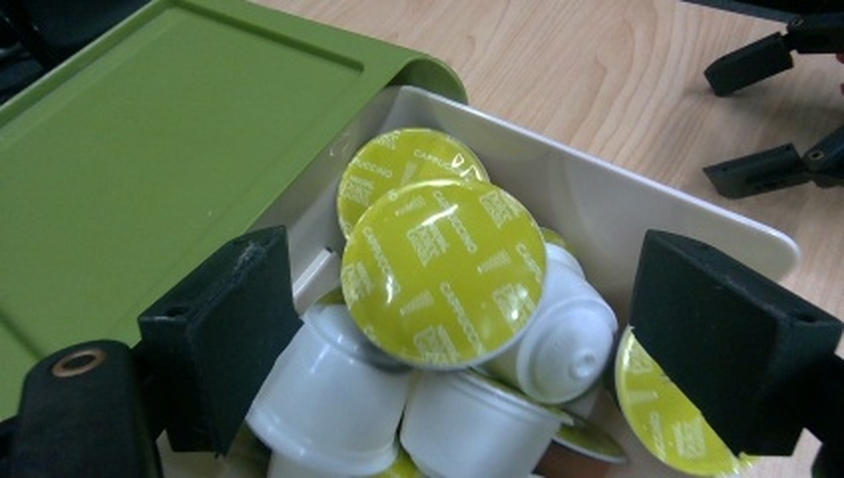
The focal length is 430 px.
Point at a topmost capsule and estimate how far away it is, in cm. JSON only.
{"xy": [444, 271], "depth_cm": 11.0}
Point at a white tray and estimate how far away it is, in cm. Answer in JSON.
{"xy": [697, 226], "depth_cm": 12.0}
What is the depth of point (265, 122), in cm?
13.3
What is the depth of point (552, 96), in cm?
29.7
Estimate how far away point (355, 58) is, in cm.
13.8
